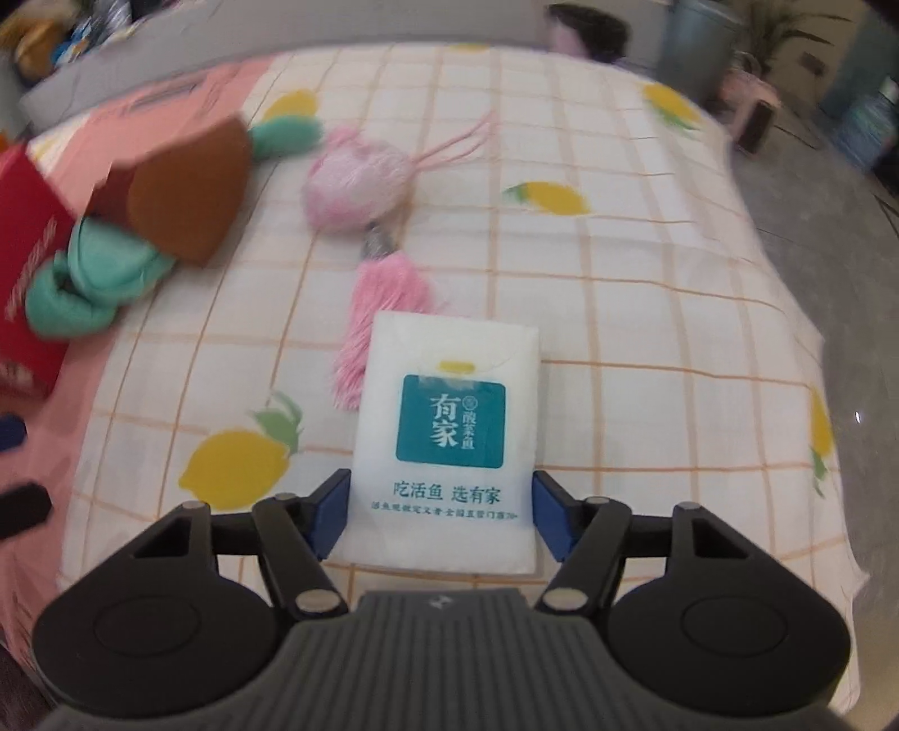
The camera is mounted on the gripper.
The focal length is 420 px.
Q: Looking at this picture, how long is the white tissue pack? Answer in a sentence.
A: The real-world length of the white tissue pack comes to approximately 8.9 centimetres.
Q: how wide the teal label at (x=450, y=420) is? Answer in a sentence.
A: The span of the teal label at (x=450, y=420) from edge to edge is 3.5 centimetres.
Q: The white tissue pack — how wide is it in reality? Answer in a sentence.
A: The real width of the white tissue pack is roughly 6.0 centimetres.
Q: Depth estimate for the white tissue pack, please. Answer in a sentence.
A: The distance from the camera to the white tissue pack is 13.5 centimetres.
Q: Which one is farther, camera-wise: the grey bin at (x=697, y=64) or the teal label at (x=450, y=420)? Answer in a sentence.
A: From the camera's viewpoint, the farther of the grey bin at (x=697, y=64) and the teal label at (x=450, y=420) is the grey bin.
